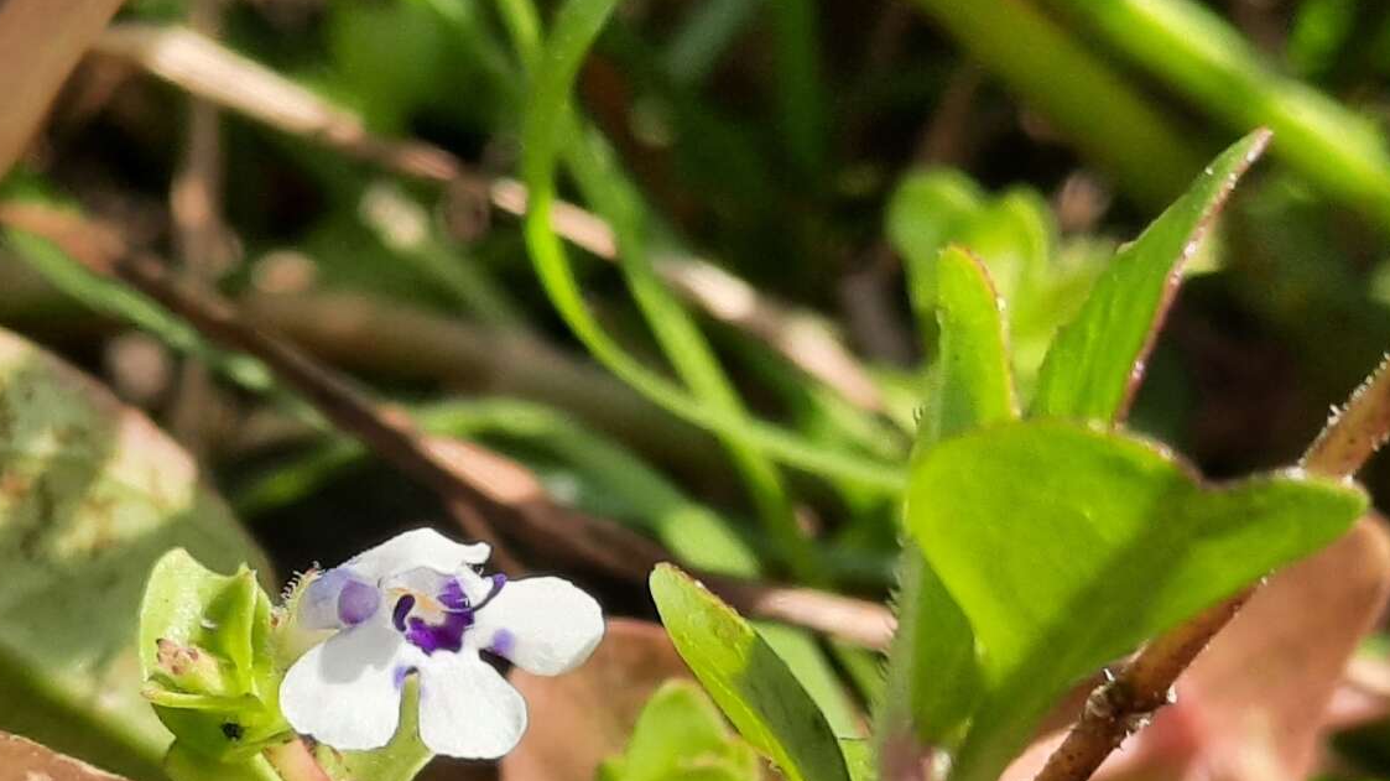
As the crow flies, the narrow green leaf at pixel [1096, 548] to the white flower at pixel [428, 647] is 2.2 cm.
The estimated depth of the white flower at pixel [428, 647] from the camera is 10.0 cm.
The direct distance between the surface at [1341, 345] and the surface at [1097, 26] works out to 1.7 cm.
Measured from the camera, the narrow green leaf at pixel [1096, 548] is 8.6 cm away.
